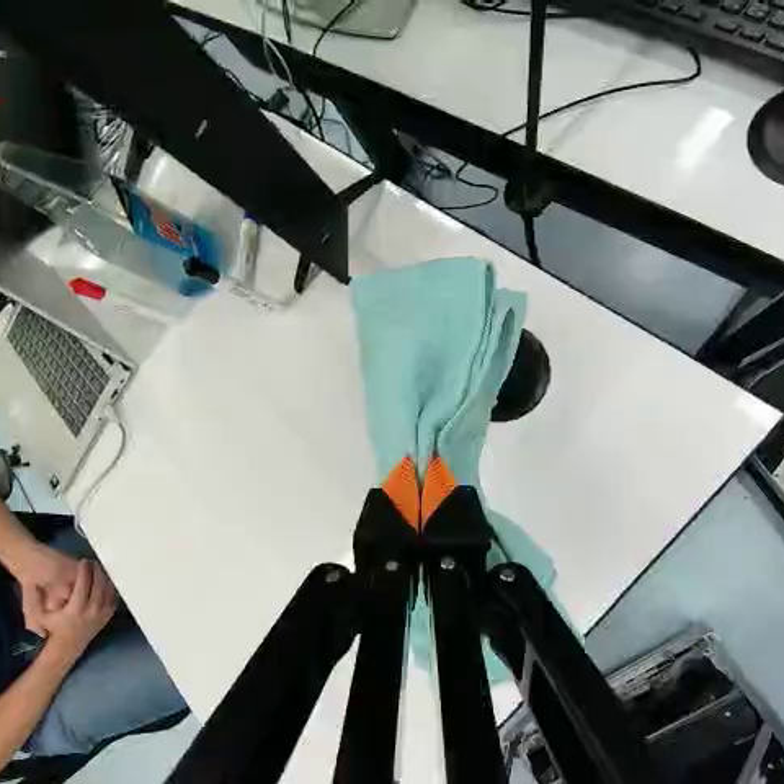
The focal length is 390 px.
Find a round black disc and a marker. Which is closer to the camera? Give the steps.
Round black disc: pixel (526, 379), depth ≈ 34.5 cm
Marker: pixel (245, 257), depth ≈ 46.6 cm
Comparison: 34.5 < 46.6
Closer: round black disc
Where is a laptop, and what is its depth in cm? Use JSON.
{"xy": [56, 361], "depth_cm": 57.4}
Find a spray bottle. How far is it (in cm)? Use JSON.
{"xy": [98, 222], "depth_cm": 38.3}
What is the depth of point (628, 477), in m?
0.310
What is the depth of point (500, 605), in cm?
11.9
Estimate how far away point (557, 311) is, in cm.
34.4
